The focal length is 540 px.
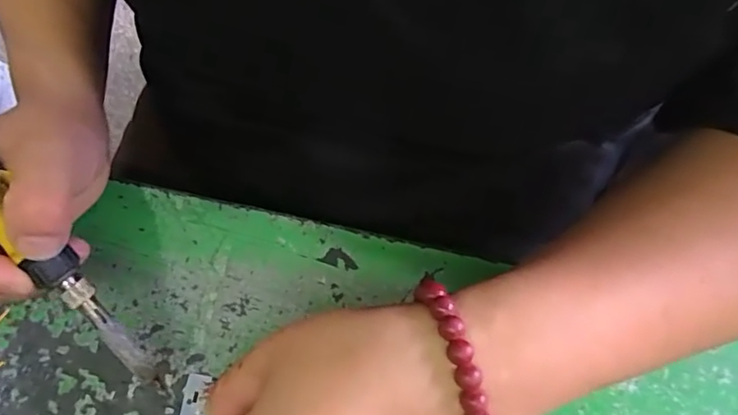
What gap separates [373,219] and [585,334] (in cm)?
15.5

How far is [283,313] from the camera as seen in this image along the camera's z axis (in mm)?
257

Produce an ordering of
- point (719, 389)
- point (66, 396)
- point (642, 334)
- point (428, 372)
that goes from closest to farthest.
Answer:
1. point (428, 372)
2. point (642, 334)
3. point (66, 396)
4. point (719, 389)

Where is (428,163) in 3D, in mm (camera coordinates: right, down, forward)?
(32, -24, 316)

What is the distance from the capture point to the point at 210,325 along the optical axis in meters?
0.251

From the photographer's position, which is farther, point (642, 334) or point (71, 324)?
point (71, 324)

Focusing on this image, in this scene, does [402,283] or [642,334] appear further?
[402,283]

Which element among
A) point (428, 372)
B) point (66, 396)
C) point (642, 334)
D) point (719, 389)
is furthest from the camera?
point (719, 389)

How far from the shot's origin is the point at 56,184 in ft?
0.611

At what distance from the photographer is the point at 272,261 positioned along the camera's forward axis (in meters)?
0.267

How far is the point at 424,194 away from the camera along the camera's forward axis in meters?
0.317

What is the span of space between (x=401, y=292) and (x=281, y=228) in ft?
0.224

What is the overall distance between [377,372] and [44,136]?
0.510 feet

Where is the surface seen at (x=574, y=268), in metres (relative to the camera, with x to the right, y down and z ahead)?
(0.068, 0.021, 0.196)

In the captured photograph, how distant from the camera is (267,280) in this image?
0.862 ft

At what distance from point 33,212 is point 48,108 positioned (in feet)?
0.209

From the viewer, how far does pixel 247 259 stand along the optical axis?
26.6cm

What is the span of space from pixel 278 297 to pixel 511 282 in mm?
116

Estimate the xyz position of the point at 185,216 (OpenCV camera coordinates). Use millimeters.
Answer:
(-96, 5, 271)

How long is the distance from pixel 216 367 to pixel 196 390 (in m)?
0.013

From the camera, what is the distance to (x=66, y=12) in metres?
0.263

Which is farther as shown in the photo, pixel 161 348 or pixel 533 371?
pixel 161 348

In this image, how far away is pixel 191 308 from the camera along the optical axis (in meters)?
0.253
